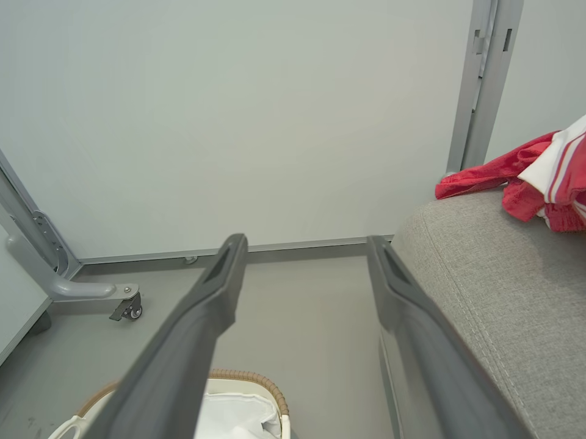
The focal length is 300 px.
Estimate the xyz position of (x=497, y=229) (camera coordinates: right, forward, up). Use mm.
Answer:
(207, 299, -10)

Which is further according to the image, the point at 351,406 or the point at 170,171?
the point at 170,171

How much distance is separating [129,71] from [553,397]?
69.9cm

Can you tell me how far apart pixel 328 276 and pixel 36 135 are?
714mm

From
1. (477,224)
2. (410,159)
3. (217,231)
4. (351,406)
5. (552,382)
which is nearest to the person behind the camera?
(552,382)

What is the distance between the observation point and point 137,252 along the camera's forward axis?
2.581 feet

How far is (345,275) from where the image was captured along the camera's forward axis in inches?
29.18

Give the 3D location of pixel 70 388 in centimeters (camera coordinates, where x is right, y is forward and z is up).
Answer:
(-44.7, 58.7, -34.1)

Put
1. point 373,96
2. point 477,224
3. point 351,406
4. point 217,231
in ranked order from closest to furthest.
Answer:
point 477,224, point 351,406, point 373,96, point 217,231

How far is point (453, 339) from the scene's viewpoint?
6.6 cm

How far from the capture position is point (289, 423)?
347mm

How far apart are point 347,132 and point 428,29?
21.6 cm

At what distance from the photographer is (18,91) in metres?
0.560

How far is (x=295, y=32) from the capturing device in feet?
1.643

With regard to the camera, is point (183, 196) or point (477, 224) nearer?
point (477, 224)

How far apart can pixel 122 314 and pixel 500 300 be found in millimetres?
718

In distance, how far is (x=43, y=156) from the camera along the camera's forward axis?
0.639 m

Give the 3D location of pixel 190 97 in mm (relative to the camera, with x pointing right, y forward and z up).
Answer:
(-194, 564, 231)

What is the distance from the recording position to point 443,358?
6.2 centimetres

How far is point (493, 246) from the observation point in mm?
285

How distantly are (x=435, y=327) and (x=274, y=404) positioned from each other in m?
0.403

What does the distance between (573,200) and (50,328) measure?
0.997 meters

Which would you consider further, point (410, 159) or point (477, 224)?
point (410, 159)
